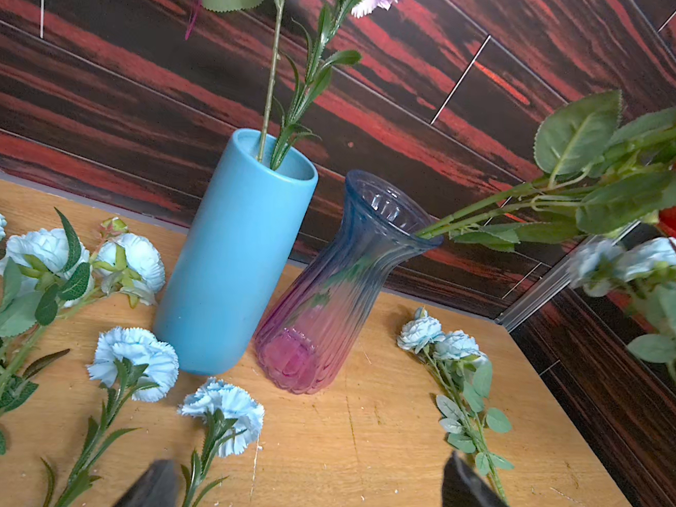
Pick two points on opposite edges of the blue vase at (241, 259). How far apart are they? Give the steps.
True span ≈ 8.2 cm
Opposite edges: (187, 237), (280, 275)
Apparent span = √((280 − 187)² + (275 − 237)²) = 100 px
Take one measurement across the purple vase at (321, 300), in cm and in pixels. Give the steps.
True span ≈ 22.4 cm
Opposite edges: (265, 372), (405, 194)
Apparent span = √((405 − 265)² + (372 − 194)²) = 226 px
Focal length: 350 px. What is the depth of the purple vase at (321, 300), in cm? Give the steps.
Distance = focal length × true span ÷ apparent span = 350 × 22.4 ÷ 226 = 34.7 cm
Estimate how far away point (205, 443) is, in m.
0.284
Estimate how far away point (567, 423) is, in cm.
63.2
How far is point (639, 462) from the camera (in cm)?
59.9
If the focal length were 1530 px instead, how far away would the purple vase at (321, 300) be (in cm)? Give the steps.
Distance = focal length × true span ÷ apparent span = 1530 × 22.4 ÷ 226 = 151.6 cm
